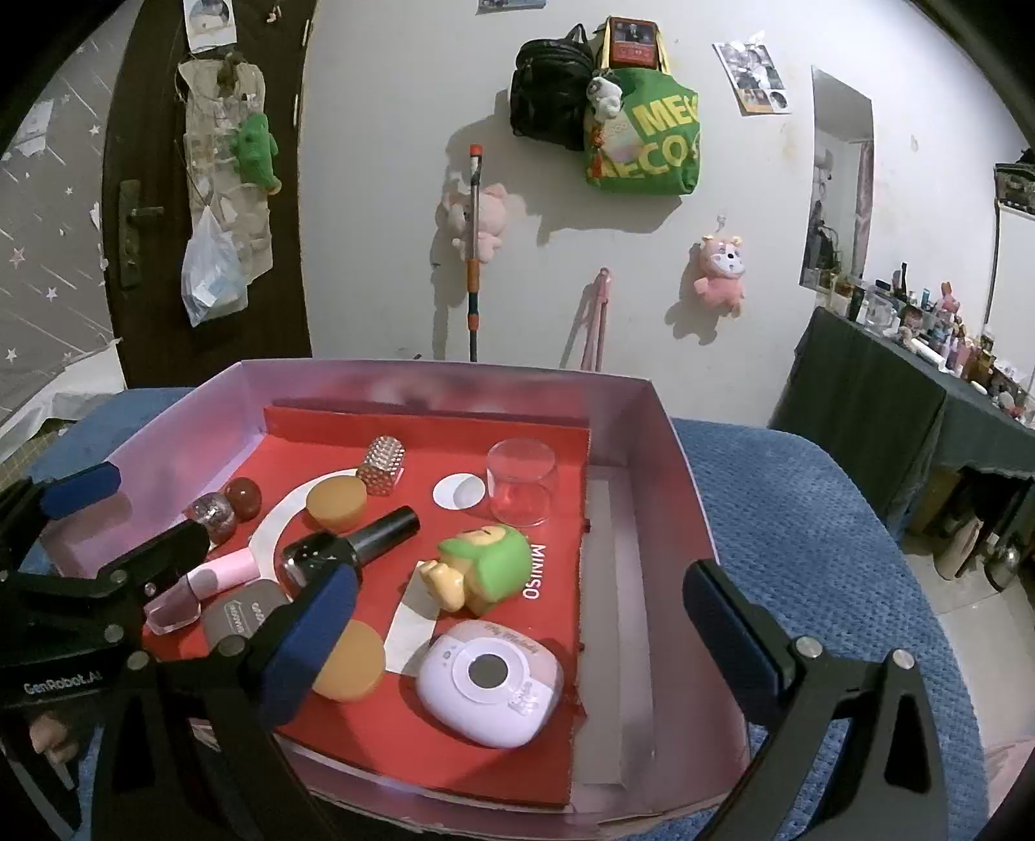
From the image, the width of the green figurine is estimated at 3.2 centimeters.
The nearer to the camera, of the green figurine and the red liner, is the green figurine.
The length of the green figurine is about 4.6 centimeters.
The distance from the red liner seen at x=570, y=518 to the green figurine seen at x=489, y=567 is 8.0 centimeters.
